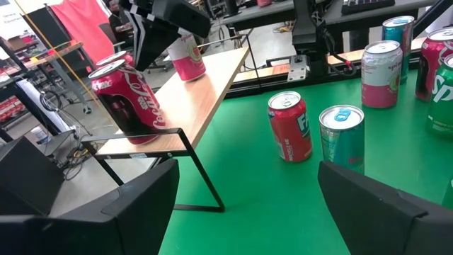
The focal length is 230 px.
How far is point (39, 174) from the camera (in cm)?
211.7
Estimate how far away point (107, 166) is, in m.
0.418
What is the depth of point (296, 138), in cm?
39.4
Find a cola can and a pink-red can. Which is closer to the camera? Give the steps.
Cola can: pixel (123, 93), depth: about 30.7 cm
Pink-red can: pixel (185, 53), depth: about 49.0 cm
Compare the depths: 30.7 < 49.0
Closer to the camera: cola can
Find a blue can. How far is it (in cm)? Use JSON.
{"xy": [397, 25], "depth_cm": 45.4}
